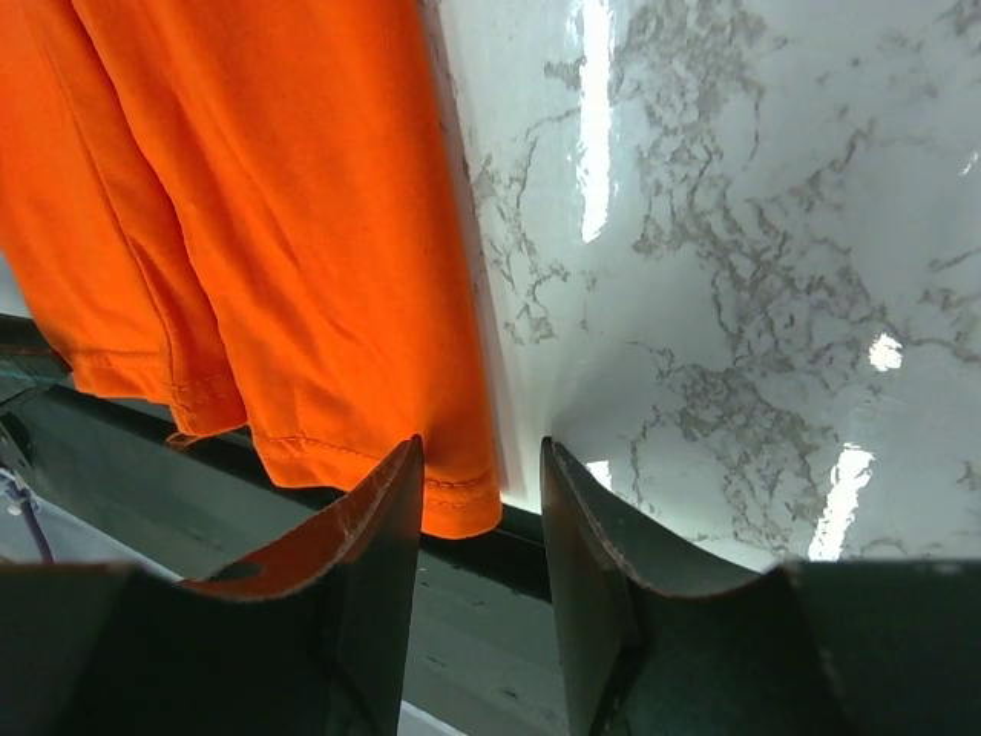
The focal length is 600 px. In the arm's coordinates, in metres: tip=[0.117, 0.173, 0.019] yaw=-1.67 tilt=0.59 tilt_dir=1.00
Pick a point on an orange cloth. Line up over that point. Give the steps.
Orange cloth: pixel (230, 230)
Going straight down, the gripper lands at: (483, 449)
Error right in the image ≈ -0.079 m
Error up in the image ≈ 0.041 m
Image right, in the arm's axes = (cos(yaw), sin(yaw)) = (cos(-1.67), sin(-1.67)) = (-0.099, -0.995)
Image up, in the arm's axes = (-sin(yaw), cos(yaw)) = (0.995, -0.099)
Move = error right * image right + error up * image up = -0.079 * (-0.099, -0.995) + 0.041 * (0.995, -0.099) = (0.049, 0.075) m
Goal = tip + move = (0.117, 0.173) + (0.049, 0.075) = (0.166, 0.248) m
Distance to move = sqrt(0.049^2 + 0.075^2) = 0.090 m
Lined up before the move (within 0.02 m)? 0.090 >= 0.02, so no
